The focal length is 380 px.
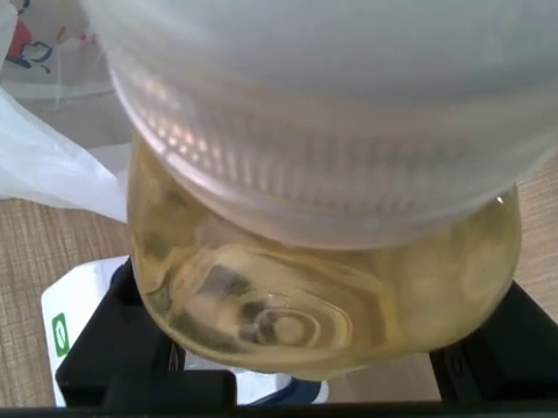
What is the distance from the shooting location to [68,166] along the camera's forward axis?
0.469 feet

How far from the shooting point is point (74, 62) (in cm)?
24.3

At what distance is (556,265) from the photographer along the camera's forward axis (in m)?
0.375

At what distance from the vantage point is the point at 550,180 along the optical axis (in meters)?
0.365

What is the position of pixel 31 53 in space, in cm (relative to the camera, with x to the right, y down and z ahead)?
(-15.2, -9.6, 22.3)

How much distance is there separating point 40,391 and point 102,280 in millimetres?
69

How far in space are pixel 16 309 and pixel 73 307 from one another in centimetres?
4.4

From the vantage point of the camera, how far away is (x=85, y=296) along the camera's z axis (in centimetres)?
15.3

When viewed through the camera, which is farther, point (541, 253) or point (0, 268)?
point (541, 253)

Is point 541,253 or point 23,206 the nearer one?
point 23,206

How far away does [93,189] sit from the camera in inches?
6.10

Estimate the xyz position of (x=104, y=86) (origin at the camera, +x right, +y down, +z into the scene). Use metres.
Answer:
(-0.120, -0.084, 0.252)

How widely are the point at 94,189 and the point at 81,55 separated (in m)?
0.148

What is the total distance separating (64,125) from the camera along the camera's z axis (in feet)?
0.723

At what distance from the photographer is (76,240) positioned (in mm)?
206

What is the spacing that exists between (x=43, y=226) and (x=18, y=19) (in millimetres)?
121

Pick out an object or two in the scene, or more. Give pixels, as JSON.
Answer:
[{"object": "bottle", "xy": [321, 279]}, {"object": "scanner", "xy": [77, 331]}]
